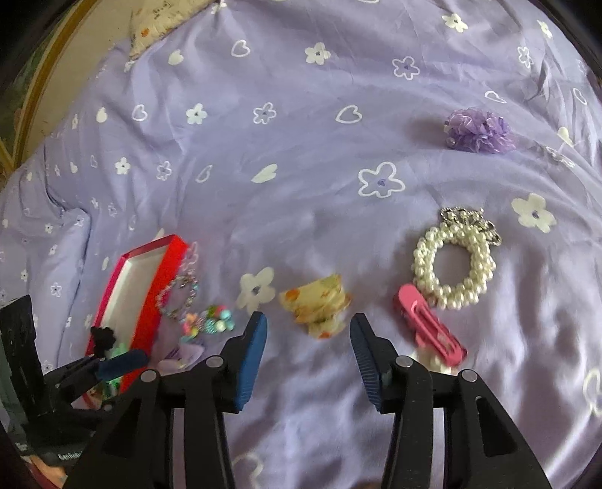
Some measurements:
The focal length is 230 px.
> Of the spot at (462, 252) and the spot at (359, 230), which sits deeper in the scene?
The spot at (359, 230).
> Does the camera see the spot at (265, 217) from a shorter distance than the spot at (437, 243)? Return a boolean.
False
> How far from the camera would you say the spot at (266, 154) is? Use mm. Roughly is fine. Write numbers in words.
Two hundred ninety-five millimetres.
